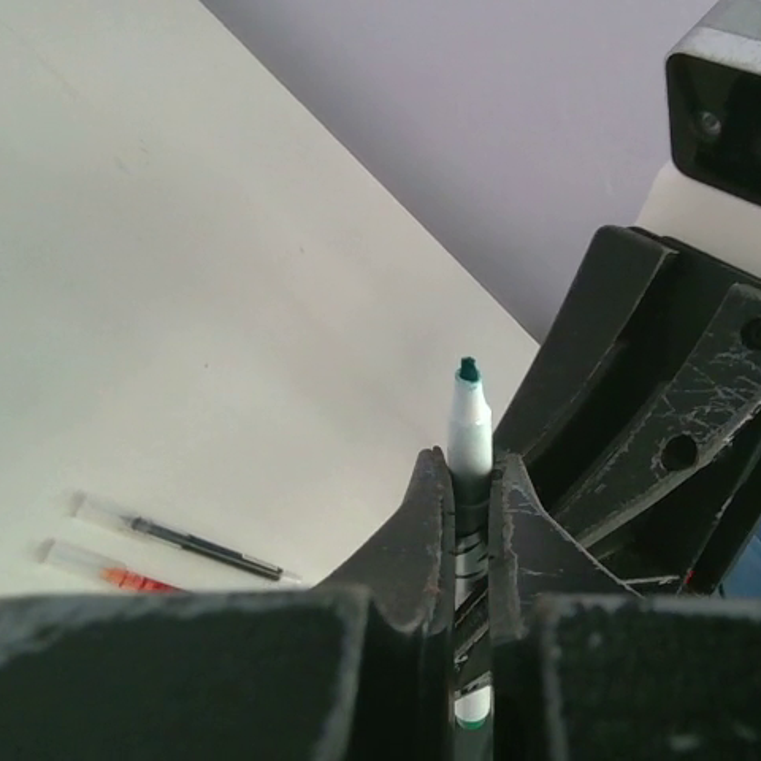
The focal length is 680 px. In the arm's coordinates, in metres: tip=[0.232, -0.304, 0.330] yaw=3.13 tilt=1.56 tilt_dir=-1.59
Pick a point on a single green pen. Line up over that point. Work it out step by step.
Single green pen: at (470, 416)
Spot straight below the gripper: (85, 729)
Offset right in the image ≈ -0.019 m (measured parallel to the ground, though from here the point appears right of the landing spot)
Offset up in the image ≈ -0.009 m (measured parallel to the ground, though from here the point appears above the landing spot)
Image right, in the arm's axes = (cos(yaw), sin(yaw)) = (cos(3.13), sin(3.13)) = (-1.000, 0.012)
Image up, in the arm's axes = (-sin(yaw), cos(yaw)) = (-0.012, -1.000)
Move = offset right × image right + offset up × image up = -0.019 × (-1.000, 0.012) + (-0.009) × (-0.012, -1.000) = (0.019, 0.009) m
Target = tip + move = (0.232, -0.304) + (0.019, 0.009) = (0.251, -0.295) m
Length of the move = √(0.019² + 0.009²) = 0.021 m
Lined up before the move (within 0.02 m)? 0.021 ≥ 0.02, so no
